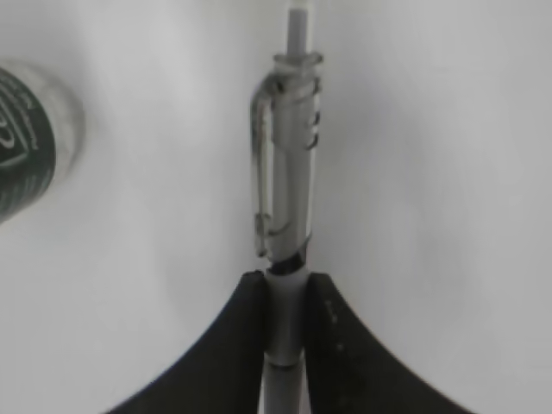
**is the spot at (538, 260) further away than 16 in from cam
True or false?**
false

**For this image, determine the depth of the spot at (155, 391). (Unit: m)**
0.066 m

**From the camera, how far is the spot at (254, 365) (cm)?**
9.0 cm

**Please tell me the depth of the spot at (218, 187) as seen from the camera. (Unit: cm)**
18.6 cm

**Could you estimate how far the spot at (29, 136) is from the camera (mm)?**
132 mm

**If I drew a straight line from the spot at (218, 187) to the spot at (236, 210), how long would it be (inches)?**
0.5 in

